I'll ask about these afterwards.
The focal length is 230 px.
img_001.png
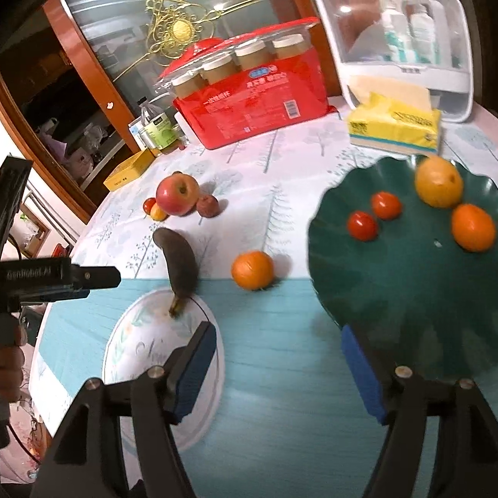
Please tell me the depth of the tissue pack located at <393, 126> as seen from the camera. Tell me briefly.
248 millimeters.

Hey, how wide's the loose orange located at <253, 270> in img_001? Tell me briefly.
I'd put it at 40 millimeters.

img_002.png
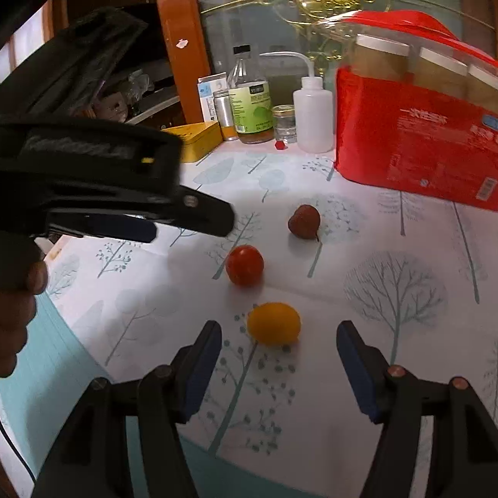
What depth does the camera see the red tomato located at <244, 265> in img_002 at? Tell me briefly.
Around 187 millimeters.

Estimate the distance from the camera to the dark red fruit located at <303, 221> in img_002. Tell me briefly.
It's roughly 216 millimeters from the lens.

